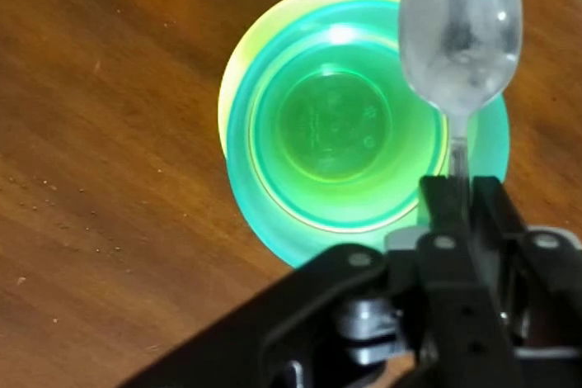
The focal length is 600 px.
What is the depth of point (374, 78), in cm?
30.6
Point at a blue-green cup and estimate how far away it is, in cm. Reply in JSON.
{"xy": [333, 126], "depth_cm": 31.3}
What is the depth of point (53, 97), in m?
0.304
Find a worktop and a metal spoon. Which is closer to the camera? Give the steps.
Worktop: at (27, 221), depth ≈ 30.7 cm
Metal spoon: at (460, 15), depth ≈ 17.1 cm
Comparison: 17.1 < 30.7
Closer to the camera: metal spoon
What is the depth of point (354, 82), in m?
0.310
